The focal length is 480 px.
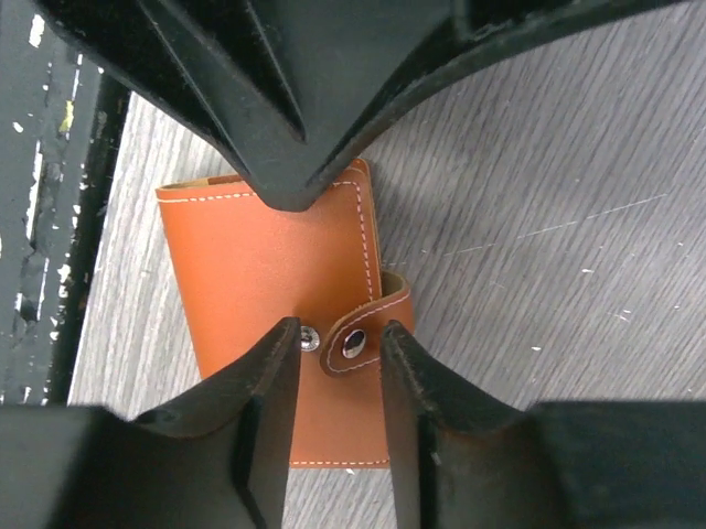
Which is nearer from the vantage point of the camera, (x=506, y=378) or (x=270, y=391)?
(x=270, y=391)

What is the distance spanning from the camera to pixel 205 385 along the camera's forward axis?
0.297 ft

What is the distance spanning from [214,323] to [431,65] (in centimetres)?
11.8

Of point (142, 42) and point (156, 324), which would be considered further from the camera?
point (156, 324)

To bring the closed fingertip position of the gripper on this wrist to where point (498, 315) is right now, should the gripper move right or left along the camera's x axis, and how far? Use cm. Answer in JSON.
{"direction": "right", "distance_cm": 5.9}

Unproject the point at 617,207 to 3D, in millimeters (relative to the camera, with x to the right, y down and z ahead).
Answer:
(90, -19, 164)

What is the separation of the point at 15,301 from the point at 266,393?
166 millimetres

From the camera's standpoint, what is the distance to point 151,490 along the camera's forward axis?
0.042 m

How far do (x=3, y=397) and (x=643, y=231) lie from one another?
27.1 cm

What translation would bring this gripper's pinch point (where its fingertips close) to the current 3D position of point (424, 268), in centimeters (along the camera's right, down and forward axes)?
(3.1, -1.8, 2.7)

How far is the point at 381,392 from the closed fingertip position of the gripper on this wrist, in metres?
0.029

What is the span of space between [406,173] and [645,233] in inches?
3.35

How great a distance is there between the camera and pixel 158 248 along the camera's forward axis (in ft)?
0.600

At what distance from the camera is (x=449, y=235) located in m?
0.172

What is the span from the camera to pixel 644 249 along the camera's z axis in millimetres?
167

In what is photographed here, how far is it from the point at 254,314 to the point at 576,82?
128 millimetres

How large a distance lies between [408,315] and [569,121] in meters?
0.083

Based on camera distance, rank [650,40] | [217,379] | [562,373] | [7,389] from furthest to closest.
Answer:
1. [7,389]
2. [562,373]
3. [650,40]
4. [217,379]

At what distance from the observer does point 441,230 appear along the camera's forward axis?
17.1cm

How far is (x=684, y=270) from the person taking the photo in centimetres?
16.8

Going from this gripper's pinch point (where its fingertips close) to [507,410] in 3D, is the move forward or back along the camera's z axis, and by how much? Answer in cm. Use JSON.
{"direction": "back", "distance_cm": 7.1}

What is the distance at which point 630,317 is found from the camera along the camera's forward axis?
17.4 centimetres

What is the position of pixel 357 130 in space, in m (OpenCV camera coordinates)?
(0.001, -0.025, 0.090)

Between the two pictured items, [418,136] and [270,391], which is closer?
[270,391]

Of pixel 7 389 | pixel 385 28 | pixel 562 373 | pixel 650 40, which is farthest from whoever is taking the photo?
pixel 7 389

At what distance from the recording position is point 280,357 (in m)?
0.107

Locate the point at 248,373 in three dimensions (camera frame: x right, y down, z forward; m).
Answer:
(-0.021, 0.022, 0.096)
